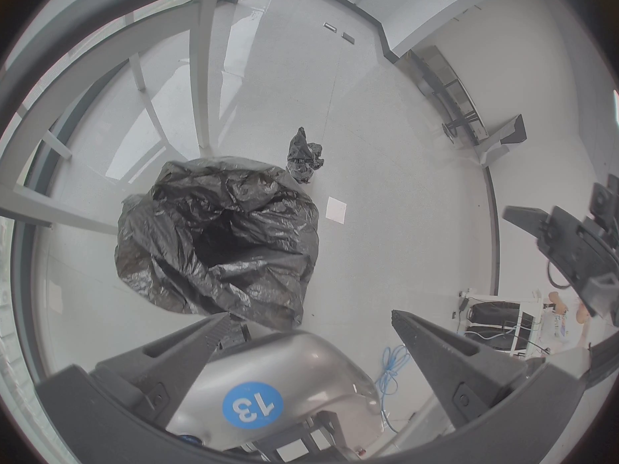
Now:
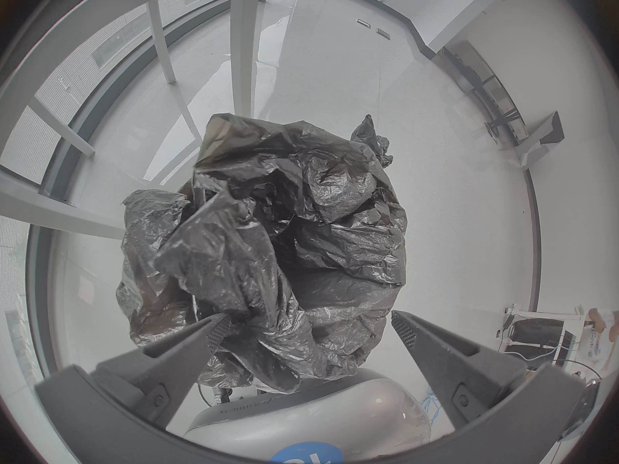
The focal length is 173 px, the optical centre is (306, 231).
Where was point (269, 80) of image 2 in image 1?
[229, 85]
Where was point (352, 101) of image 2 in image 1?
[303, 106]
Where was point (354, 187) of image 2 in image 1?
[262, 189]
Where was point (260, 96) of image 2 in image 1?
[219, 102]
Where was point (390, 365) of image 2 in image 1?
[338, 339]
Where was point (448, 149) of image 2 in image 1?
[396, 149]
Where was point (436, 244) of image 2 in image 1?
[376, 233]
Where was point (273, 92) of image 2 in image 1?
[231, 97]
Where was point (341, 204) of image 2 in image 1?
[253, 200]
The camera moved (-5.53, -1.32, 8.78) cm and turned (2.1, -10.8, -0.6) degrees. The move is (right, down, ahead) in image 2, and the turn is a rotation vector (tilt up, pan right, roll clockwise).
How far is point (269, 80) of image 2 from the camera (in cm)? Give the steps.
Match in image 1: (229, 85)
Lens distortion: too large to triangulate
Depth ≈ 43.9 cm
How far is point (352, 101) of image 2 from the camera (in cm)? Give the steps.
Match in image 1: (303, 106)
Lens distortion: too large to triangulate
Depth ≈ 51.3 cm
